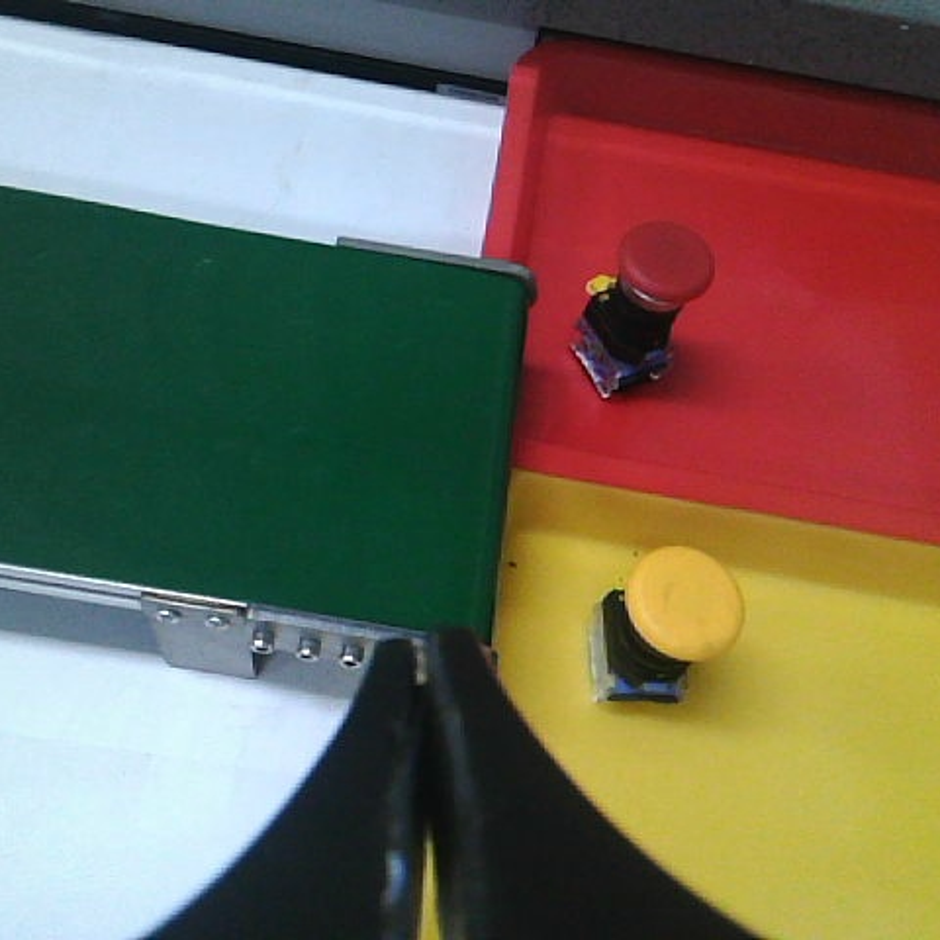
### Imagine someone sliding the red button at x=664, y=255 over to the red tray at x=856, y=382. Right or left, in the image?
right

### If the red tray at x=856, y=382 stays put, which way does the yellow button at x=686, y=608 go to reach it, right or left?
right

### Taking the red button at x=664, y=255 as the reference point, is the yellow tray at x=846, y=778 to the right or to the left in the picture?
right

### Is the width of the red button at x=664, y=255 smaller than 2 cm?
nope

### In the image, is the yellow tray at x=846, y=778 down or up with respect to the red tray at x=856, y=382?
down

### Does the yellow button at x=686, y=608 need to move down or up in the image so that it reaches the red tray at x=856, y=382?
up

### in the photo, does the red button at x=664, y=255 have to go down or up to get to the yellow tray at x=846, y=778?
down

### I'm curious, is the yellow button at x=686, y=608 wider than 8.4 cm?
nope

